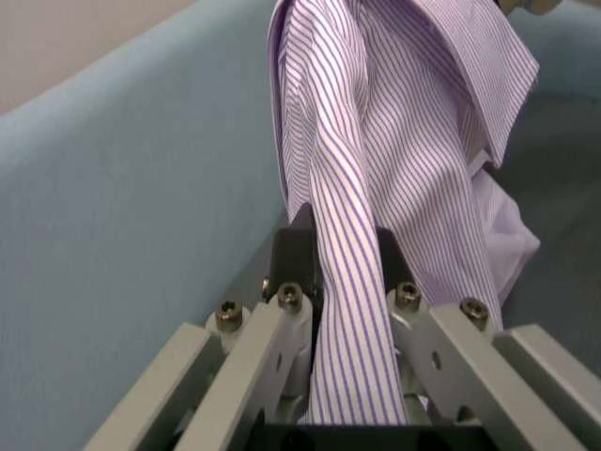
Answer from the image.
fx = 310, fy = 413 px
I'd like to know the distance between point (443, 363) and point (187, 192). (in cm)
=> Roughly 57 cm.
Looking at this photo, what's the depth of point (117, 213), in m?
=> Roughly 0.50 m.
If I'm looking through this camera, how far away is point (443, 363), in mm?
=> Roughly 77 mm.
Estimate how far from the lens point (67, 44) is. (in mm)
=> Roughly 533 mm.
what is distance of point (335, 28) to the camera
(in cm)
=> Roughly 14 cm.
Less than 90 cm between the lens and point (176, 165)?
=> Yes.
